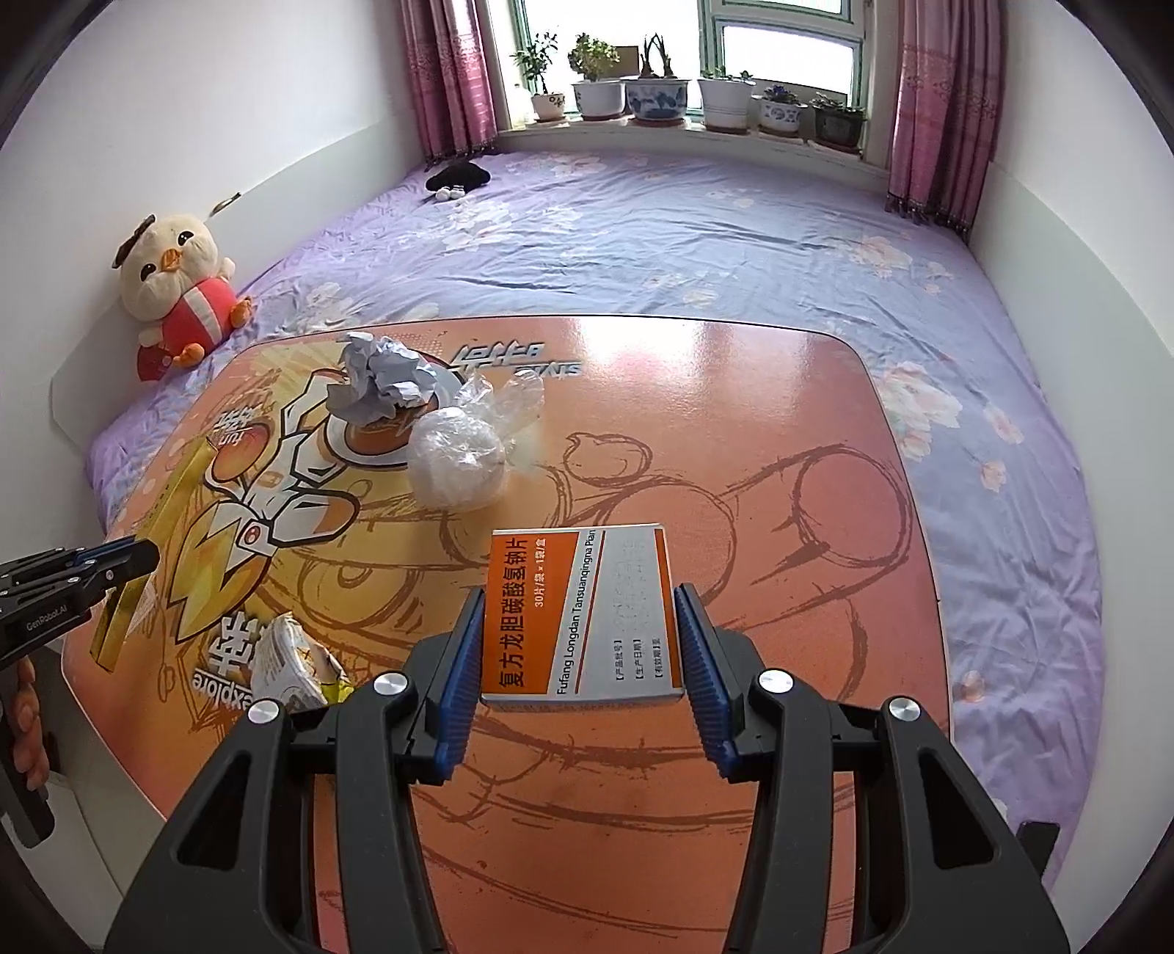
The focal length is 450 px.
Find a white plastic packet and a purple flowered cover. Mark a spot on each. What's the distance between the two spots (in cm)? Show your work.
White plastic packet: pixel (458, 448), depth ~ 17.0 cm
Purple flowered cover: pixel (564, 233), depth ~ 97.8 cm
Gap across the image ~ 59.4 cm
Depth gap = 97.8 - 17.0 = 80.8 cm
Distance = sqrt(gap across the image**2 + depth gap**2) = sqrt(59.4**2 + 80.8**2) = 100.3 cm
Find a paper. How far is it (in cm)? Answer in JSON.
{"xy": [389, 376], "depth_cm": 23.8}
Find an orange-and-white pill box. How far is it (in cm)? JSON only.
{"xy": [580, 617], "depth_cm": 10.6}
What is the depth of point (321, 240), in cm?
119.3
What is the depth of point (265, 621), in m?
0.172
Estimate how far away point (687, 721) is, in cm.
13.7
